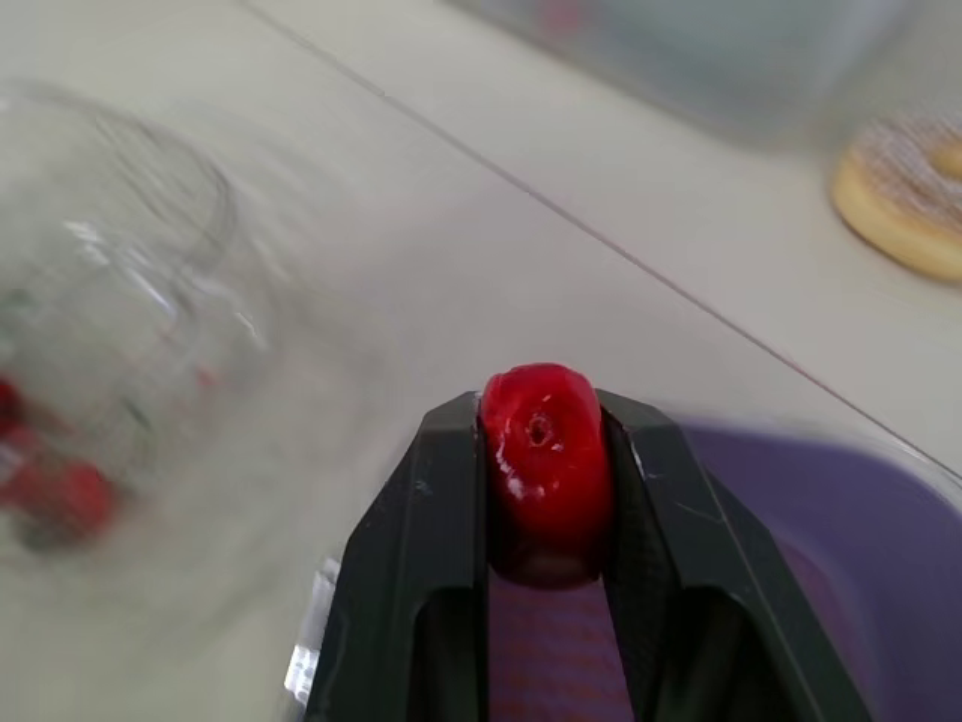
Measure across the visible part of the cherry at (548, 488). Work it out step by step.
Physical span ≈ 2.9 cm
Endpoints: (540, 365), (556, 588)
Span in pixels = √((556 - 540)² + (588 - 365)²) = 224 px
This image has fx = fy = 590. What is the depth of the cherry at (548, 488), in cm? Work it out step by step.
Distance = focal length · physical span / span in pixels = 590 · 2.9 / 224 = 7.6 cm
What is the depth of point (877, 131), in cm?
26.5
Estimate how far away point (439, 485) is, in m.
0.07
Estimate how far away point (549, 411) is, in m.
0.07
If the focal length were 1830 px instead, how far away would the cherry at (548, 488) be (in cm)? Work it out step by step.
Distance = focal length · physical span / span in pixels = 1830 · 2.9 / 224 = 23.7 cm
